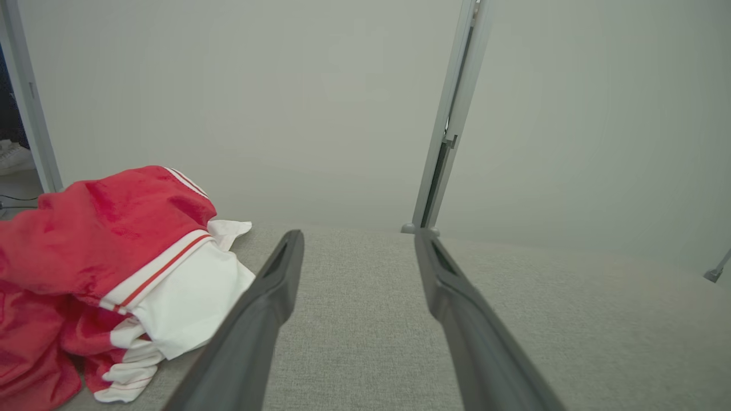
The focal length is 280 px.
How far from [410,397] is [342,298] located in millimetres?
116

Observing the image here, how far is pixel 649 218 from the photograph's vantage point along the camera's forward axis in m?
0.809

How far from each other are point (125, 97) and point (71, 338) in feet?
2.257

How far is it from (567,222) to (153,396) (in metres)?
0.980

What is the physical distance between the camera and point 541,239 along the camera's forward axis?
83.5 centimetres

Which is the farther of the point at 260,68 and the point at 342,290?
the point at 260,68

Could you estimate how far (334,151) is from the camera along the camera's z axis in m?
0.711

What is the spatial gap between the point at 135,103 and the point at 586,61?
1.069 metres

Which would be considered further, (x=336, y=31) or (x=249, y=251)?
(x=336, y=31)

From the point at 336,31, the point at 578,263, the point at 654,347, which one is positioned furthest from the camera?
the point at 336,31

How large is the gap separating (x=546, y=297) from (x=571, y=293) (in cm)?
5.5

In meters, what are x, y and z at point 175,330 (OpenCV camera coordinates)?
(-0.138, 0.079, 0.196)

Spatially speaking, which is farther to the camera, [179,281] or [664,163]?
[664,163]

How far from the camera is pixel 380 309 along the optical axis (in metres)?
0.288

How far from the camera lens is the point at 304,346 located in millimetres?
237

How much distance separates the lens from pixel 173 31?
57.4 centimetres

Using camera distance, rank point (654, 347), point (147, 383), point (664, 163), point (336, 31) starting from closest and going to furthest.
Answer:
point (147, 383) < point (654, 347) < point (336, 31) < point (664, 163)

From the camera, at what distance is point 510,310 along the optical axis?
316 mm

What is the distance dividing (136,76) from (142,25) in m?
0.109

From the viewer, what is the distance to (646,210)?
797 millimetres

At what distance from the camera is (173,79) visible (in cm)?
61.3

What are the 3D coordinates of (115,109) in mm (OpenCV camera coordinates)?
(-598, -266, 630)

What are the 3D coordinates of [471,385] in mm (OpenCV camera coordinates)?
(23, 36, 61)
